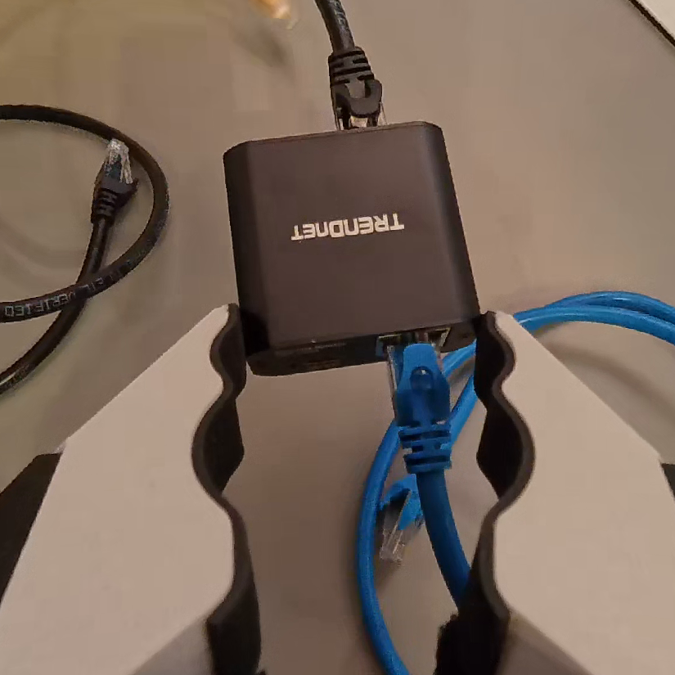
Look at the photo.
Comparing the surface at x=431, y=65 and the surface at x=321, y=360, the more distant object is the surface at x=431, y=65.
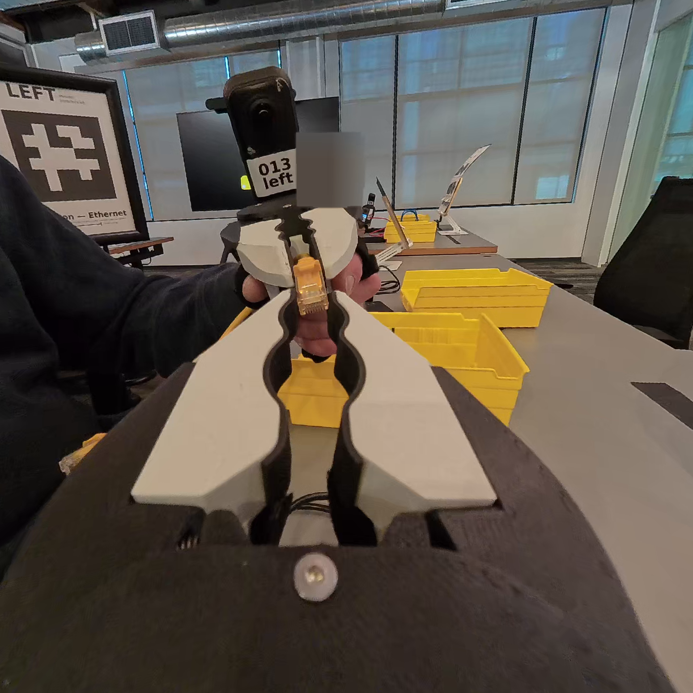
Comparing the surface at x=162, y=517 and the surface at x=388, y=86, the more distant object is the surface at x=388, y=86.
